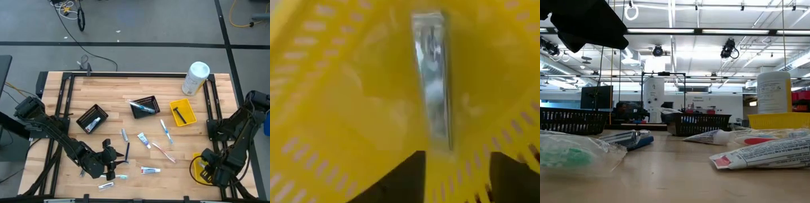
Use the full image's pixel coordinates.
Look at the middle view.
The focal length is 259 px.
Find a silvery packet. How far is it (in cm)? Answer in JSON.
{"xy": [433, 75], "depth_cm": 12.0}
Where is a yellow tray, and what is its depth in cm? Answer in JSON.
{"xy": [290, 123], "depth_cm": 14.1}
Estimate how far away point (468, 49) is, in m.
0.133
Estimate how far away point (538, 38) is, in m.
0.120
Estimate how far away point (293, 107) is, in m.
0.137
